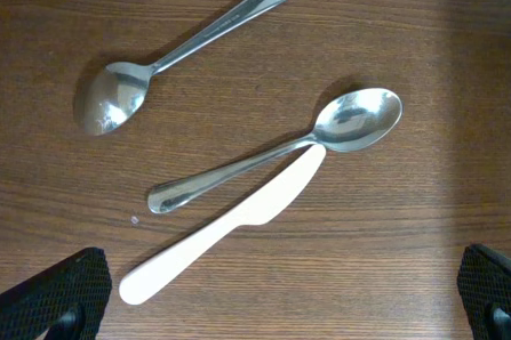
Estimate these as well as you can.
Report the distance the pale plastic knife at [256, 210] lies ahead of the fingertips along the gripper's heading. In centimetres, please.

14.7 centimetres

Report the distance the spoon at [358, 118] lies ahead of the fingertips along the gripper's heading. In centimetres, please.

18.5 centimetres

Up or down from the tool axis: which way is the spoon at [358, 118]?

down

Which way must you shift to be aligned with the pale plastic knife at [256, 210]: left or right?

left

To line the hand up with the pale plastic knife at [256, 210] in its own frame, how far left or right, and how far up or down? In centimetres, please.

left: 2.2 centimetres, down: 9.5 centimetres

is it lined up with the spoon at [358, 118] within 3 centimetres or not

no

